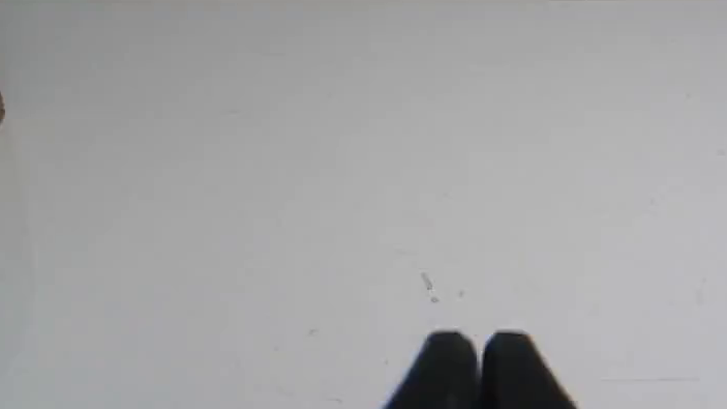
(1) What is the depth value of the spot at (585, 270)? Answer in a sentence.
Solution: The distance between the lens and the spot at (585, 270) is 0.385 metres.
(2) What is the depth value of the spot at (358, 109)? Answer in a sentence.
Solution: The distance between the lens and the spot at (358, 109) is 0.505 metres.
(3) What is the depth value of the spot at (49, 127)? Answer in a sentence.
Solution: The distance between the lens and the spot at (49, 127) is 0.503 metres.
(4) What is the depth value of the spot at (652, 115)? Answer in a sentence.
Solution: The distance between the lens and the spot at (652, 115) is 0.486 metres.
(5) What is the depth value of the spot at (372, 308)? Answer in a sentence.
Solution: The distance between the lens and the spot at (372, 308) is 0.375 metres.
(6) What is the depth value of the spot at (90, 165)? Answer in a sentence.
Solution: The distance between the lens and the spot at (90, 165) is 0.471 metres.
